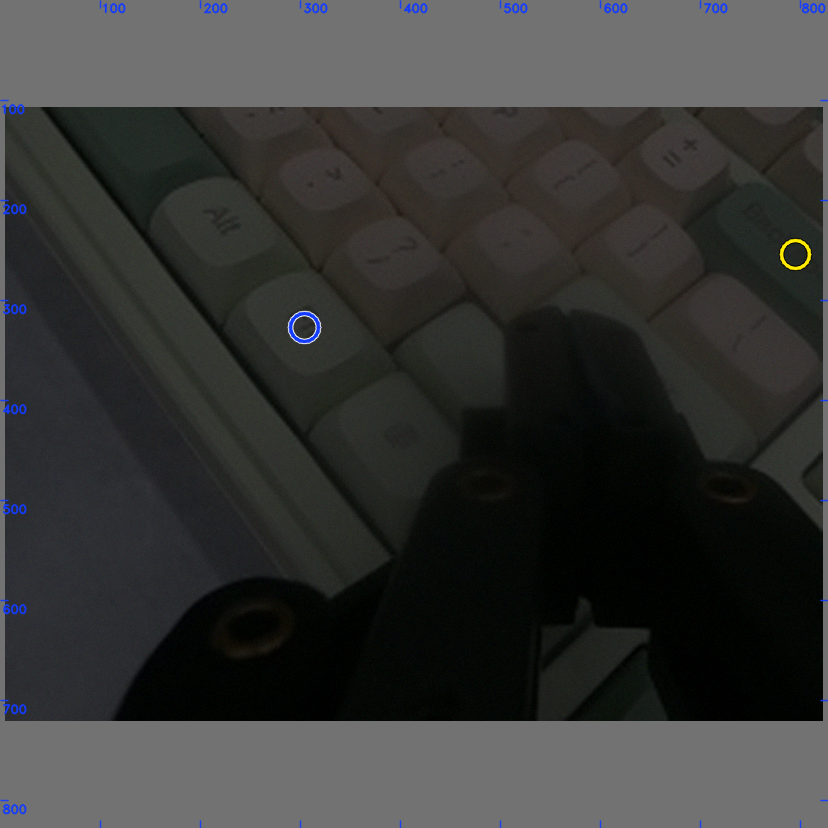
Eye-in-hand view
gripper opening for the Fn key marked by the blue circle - 1.6 cm
